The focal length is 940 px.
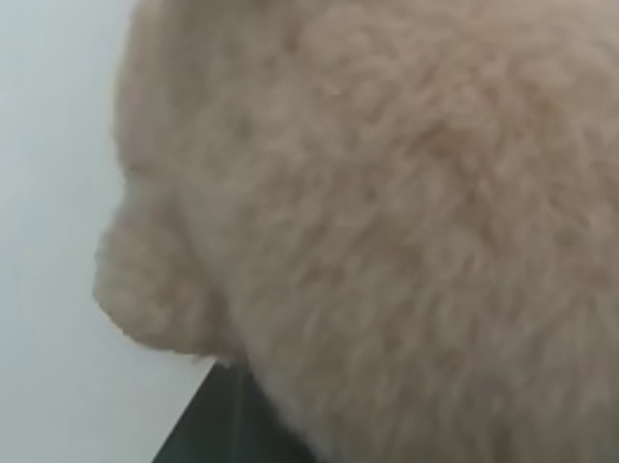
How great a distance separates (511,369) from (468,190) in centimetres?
1.2

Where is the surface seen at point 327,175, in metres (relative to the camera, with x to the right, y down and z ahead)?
(0.001, -0.004, 0.062)

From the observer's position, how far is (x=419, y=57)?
0.063 metres

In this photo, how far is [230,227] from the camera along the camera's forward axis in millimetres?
65

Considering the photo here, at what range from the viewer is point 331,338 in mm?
61

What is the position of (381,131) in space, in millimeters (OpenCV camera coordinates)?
(5, -7, 61)

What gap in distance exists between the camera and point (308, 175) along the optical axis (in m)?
0.062

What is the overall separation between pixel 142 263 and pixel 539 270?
31 mm

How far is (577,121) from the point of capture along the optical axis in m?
0.060

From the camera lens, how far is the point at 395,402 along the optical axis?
6.1 cm

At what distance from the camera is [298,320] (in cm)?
6.2

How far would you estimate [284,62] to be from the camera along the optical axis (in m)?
0.066

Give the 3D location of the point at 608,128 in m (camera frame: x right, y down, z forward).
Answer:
(0.020, -0.007, 0.061)

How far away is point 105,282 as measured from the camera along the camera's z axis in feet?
0.255
